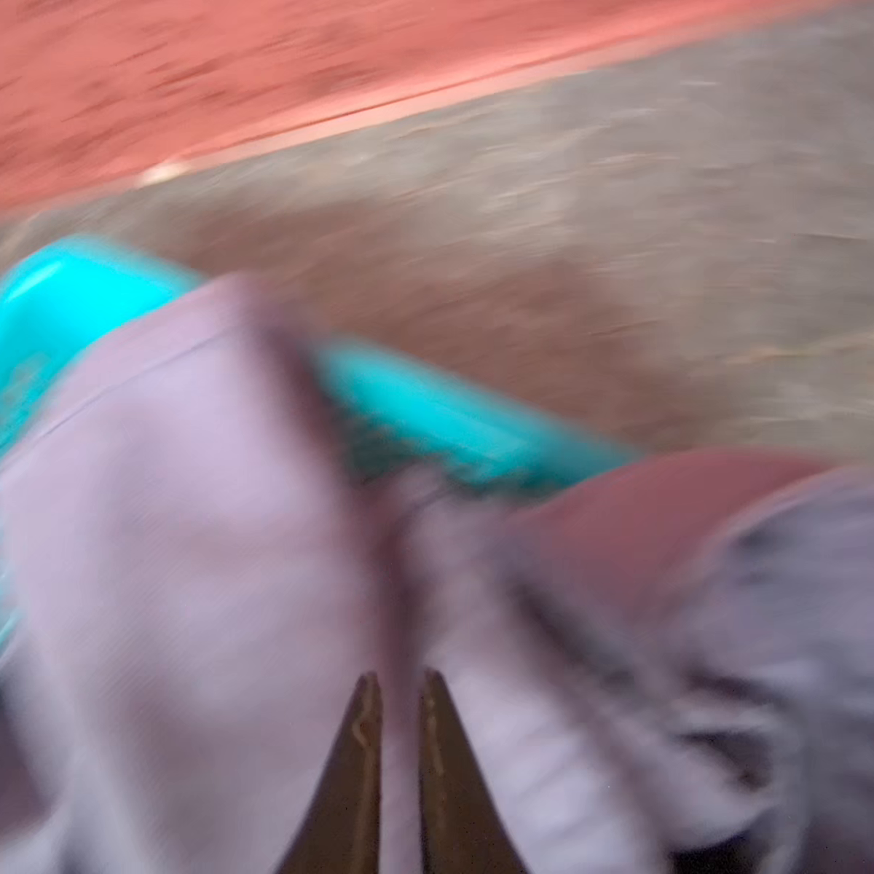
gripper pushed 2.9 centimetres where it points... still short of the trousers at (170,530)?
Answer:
Yes.
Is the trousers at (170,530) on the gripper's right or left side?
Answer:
Left.
